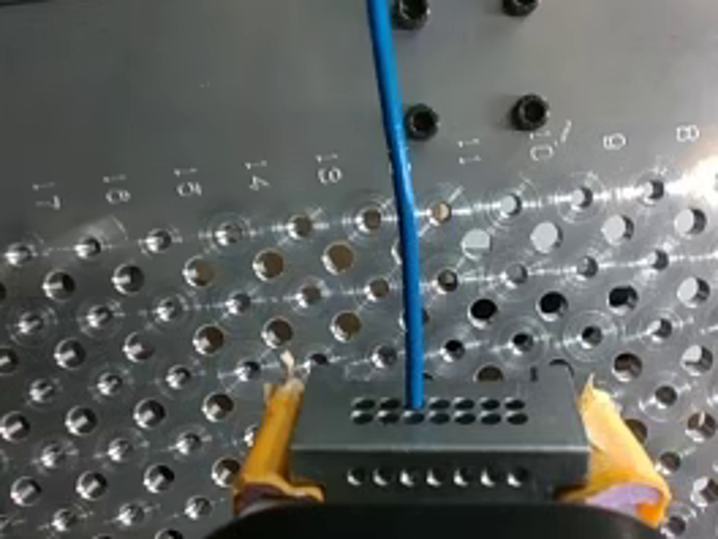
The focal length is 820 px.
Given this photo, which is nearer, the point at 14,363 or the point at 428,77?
the point at 428,77

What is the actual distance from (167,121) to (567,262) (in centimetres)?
11.9

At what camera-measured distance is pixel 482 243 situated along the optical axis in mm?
231

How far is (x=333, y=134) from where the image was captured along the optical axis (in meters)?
0.23

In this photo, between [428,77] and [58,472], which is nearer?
[428,77]

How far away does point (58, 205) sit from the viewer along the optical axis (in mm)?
240

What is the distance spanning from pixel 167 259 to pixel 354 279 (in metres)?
0.05

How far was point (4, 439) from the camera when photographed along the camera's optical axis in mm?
250

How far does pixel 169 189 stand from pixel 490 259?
0.09 metres

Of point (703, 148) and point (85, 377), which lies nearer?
point (703, 148)

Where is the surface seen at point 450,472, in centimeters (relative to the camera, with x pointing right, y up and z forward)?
(1.2, -2.7, 10.8)

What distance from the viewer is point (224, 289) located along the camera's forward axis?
23.9cm

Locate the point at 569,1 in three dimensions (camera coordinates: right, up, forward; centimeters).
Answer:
(5.7, 7.3, 22.1)

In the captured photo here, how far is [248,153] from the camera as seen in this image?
234 millimetres

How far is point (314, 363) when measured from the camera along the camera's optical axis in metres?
0.24

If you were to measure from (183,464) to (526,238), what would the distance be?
0.395ft

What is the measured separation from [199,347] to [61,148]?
6.7 centimetres

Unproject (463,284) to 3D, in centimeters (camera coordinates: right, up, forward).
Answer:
(3.0, -0.4, 23.3)

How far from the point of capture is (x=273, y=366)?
240 mm

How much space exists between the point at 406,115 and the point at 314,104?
26 millimetres

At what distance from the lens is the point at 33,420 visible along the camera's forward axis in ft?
0.81
